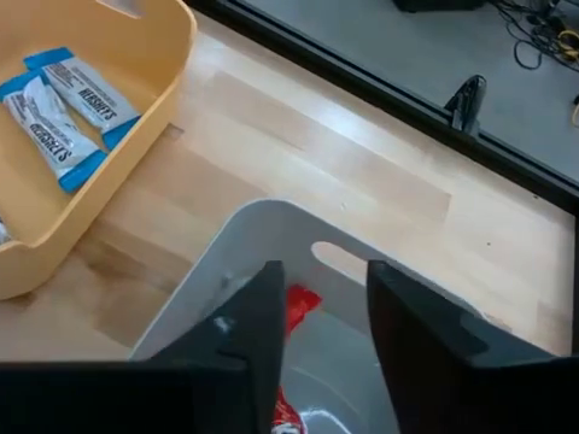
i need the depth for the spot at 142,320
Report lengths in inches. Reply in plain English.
Looks like 8.8 inches.

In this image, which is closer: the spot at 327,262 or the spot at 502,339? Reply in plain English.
The nearer one is the spot at 502,339.

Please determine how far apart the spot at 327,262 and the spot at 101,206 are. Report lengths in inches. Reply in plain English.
Roughly 5.4 inches.

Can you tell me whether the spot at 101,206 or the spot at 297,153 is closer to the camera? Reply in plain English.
The spot at 101,206 is closest.

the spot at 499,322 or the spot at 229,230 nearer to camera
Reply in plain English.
The spot at 229,230 is in front.

